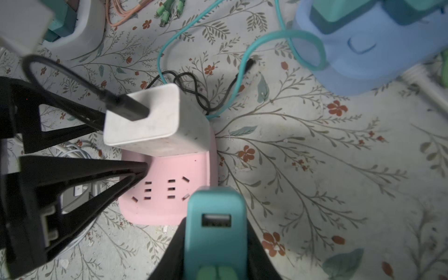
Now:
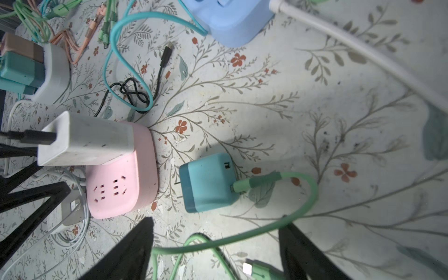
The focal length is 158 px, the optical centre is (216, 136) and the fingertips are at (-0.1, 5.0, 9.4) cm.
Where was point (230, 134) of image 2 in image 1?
[311, 187]
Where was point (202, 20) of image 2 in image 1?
[325, 57]
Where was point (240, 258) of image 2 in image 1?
out of view
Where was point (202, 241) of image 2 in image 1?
out of view
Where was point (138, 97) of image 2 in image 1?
[197, 99]
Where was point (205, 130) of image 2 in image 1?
[278, 170]
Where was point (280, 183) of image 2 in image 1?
[368, 266]
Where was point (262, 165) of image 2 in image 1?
[347, 236]
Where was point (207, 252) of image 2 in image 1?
out of view
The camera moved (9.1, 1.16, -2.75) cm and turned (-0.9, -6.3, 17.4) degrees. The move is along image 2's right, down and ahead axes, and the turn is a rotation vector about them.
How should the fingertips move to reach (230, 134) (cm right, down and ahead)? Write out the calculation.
Same point in image 1: (311, 187)
Lens distortion: small
Corrected for the turn = (311, 187) rotated by (0.9, 6.3, -17.4) degrees = (348, 153)
Parallax in x = 348 − 230 = 118 px
Pixels from centre = 348 − 216 = 132 px
Depth = (focal length × move right − pixels from centre × move ahead) ÷ parallax = (158 × 9.1 − 132 × (-2.75)) ÷ 118 = (1437.8 − (-363)) ÷ 118 = 1800.8 ÷ 118 = 15.3 cm
Right of the camera = (x − centre x) × depth ÷ focal length = (230 − 216) × 15.3 ÷ 158 = 1.4 cm
Down from the camera = (y − centre y) × depth ÷ focal length = (134 − 136) × 15.3 ÷ 158 = -0.2 cm
From the fingertips = (right, down, depth) − fingertips = (1.4, -0.2, 15.3) − (-0.1, 5.0, 9.4) = (1.5, -5.2, 5.9) cm
Would the fingertips close on that exact spot? no
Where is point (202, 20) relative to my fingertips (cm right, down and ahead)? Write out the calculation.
Same point in image 1: (325, 57)
Lens distortion: small
Corrected for the turn = (325, 57) rotated by (0.9, 6.3, -17.4) degrees = (321, 13)
Parallax in x = 321 − 202 = 119 px
Pixels from centre = 321 − 216 = 105 px
Depth = (focal length × move right − pixels from centre × move ahead) ÷ parallax = (158 × 9.1 − 105 × (-2.75)) ÷ 119 = (1437.8 − (-288.75)) ÷ 119 = 1726.55 ÷ 119 = 14.5 cm
Right of the camera ≈ -1.2 cm
Down from the camera ≈ -10.0 cm
From the fingertips = (right, down, depth) − fingertips = (-1.2, -10.0, 14.5) − (-0.1, 5.0, 9.4) = (-1.1, -15.0, 5.1) cm
Would the fingertips close on that exact spot? no
